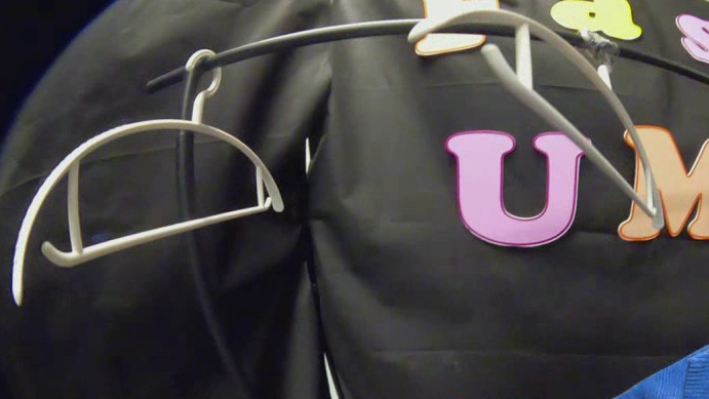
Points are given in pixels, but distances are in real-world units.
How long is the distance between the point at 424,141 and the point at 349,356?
64.2cm

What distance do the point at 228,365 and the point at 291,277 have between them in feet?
0.911

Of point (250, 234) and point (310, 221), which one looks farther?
point (310, 221)

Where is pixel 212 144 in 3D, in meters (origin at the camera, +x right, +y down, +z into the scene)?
(-0.266, -0.126, 0.560)

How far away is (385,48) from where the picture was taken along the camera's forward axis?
2.400 feet

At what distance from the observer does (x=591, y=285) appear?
1.820ft

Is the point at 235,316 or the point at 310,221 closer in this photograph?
the point at 235,316

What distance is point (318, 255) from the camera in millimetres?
789

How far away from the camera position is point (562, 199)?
23.00 inches

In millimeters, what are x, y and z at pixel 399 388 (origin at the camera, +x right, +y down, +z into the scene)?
(88, 554, 722)

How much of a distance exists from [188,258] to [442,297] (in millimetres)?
543

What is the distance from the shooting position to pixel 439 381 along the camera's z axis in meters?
0.682

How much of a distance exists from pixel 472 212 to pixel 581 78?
0.432 meters

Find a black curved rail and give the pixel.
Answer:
(300, 40)

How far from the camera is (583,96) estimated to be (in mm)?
555

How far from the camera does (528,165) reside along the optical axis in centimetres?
61.6

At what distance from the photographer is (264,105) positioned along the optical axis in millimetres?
653

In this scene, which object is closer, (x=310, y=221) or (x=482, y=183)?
(x=482, y=183)
